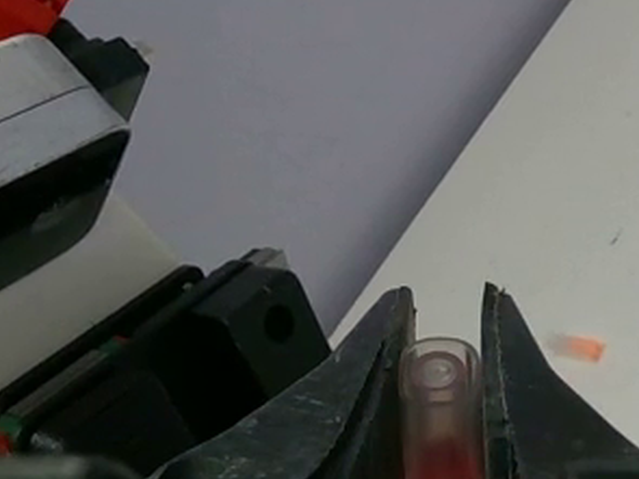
the surface at (128,148) depth	680mm
the surface at (22,250) depth from viewpoint	160mm
measured depth of the surface at (603,356)	549mm
which nearer the surface at (115,334) vs the surface at (241,144)	the surface at (115,334)
the surface at (176,317) depth estimate	178mm
